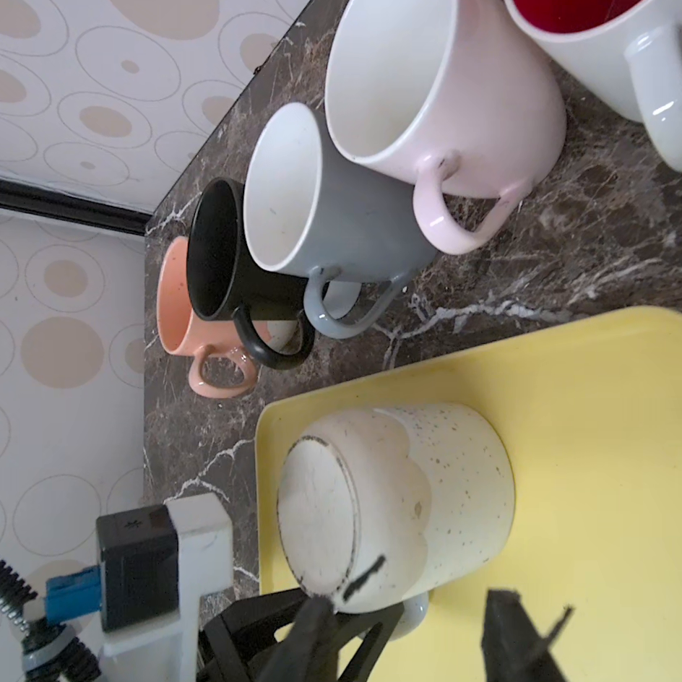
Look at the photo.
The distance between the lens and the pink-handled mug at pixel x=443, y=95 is 176 millimeters.
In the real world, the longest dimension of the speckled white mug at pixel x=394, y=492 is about 118 millimeters.
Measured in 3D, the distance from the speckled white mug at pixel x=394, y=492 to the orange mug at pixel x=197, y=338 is 235 millimeters.
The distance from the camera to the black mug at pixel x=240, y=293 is 299 millimeters.
